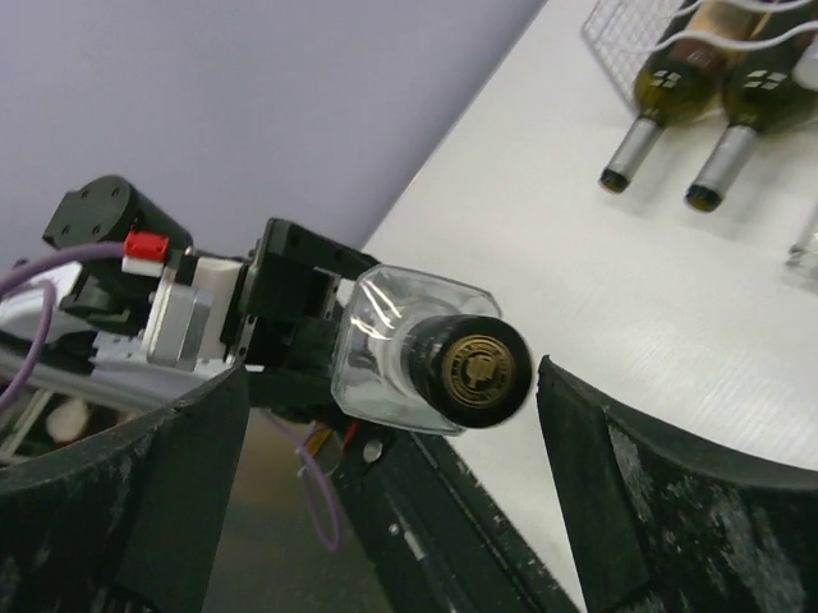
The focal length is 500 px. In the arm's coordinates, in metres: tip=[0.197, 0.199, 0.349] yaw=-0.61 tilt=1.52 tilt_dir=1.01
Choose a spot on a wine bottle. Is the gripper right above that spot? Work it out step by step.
Wine bottle: at (762, 98)
Where the gripper would land: (706, 542)
Error right in the picture: about 0.161 m
Error up in the picture: about 0.303 m
Picture right, in the arm's axes = (cos(yaw), sin(yaw)) = (cos(-0.61), sin(-0.61)) = (0.820, -0.573)
Picture up, in the arm's axes = (-sin(yaw), cos(yaw)) = (0.573, 0.820)
Move = error right * picture right + error up * picture up = 0.161 * (0.820, -0.573) + 0.303 * (0.573, 0.820) = (0.306, 0.156) m
New position = tip + move = (0.197, 0.199) + (0.306, 0.156) = (0.503, 0.355) m
Length of the move = sqrt(0.306^2 + 0.156^2) = 0.343 m
Lined up (within 0.02 m)? 0.343 >= 0.02, so no
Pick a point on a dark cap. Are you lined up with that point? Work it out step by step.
Dark cap: at (467, 363)
Where the gripper would land: (706, 542)
Error right in the picture: about 0.030 m (measured parallel to the ground, though from here the point appears left of the landing spot)
Error up in the picture: about -0.010 m (measured parallel to the ground, though from here the point appears above the landing spot)
Picture right, in the arm's axes = (cos(yaw), sin(yaw)) = (cos(-0.61), sin(-0.61)) = (0.820, -0.573)
Picture up, in the arm's axes = (-sin(yaw), cos(yaw)) = (0.573, 0.820)
Move = error right * picture right + error up * picture up = 0.030 * (0.820, -0.573) + (-0.010) * (0.573, 0.820) = (0.019, -0.025) m
New position = tip + move = (0.197, 0.199) + (0.019, -0.025) = (0.216, 0.174) m
Length of the move = sqrt(0.019^2 + (-0.025)^2) = 0.031 m
Lined up (within 0.02 m)? 0.031 >= 0.02, so no
